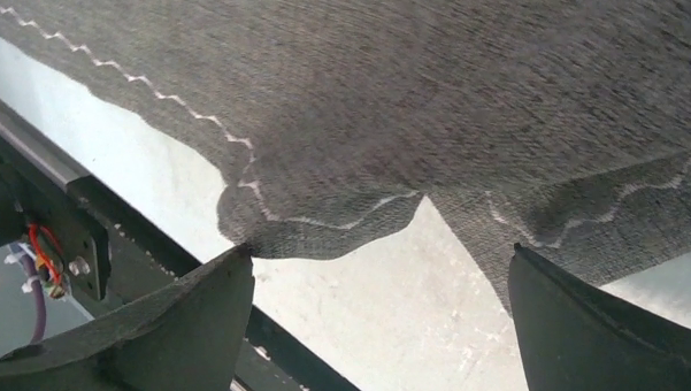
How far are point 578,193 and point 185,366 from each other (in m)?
0.111

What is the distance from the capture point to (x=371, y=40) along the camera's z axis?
0.159 metres

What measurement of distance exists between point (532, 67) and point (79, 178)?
1.006 feet

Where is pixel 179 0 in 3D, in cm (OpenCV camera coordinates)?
(-6.7, -7.9, 20.7)

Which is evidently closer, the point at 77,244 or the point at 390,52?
the point at 390,52

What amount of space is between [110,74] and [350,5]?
154 millimetres

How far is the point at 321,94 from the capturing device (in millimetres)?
181

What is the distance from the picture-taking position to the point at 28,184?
1.146 feet

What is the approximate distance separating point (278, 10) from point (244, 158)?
0.067 m

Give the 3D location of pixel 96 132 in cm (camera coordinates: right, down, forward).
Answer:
(-14.0, -3.5, 29.0)

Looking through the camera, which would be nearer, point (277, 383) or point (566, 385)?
point (566, 385)

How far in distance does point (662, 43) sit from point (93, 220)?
12.80 inches

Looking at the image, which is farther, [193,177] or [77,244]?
[77,244]

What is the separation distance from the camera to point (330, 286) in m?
0.219

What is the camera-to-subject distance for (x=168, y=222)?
28.1 cm

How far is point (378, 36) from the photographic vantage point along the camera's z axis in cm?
15.7

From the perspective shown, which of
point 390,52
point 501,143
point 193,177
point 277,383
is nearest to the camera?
point 501,143

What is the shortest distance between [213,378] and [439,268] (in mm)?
92

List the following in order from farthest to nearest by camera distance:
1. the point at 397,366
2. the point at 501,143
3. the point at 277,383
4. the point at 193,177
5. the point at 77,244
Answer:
the point at 77,244
the point at 277,383
the point at 193,177
the point at 397,366
the point at 501,143

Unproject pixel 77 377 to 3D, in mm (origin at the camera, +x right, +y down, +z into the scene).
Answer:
(-34, 24, 66)

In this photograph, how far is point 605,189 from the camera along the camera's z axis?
0.433ft

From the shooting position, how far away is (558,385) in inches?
4.06

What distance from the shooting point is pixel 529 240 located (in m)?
0.152
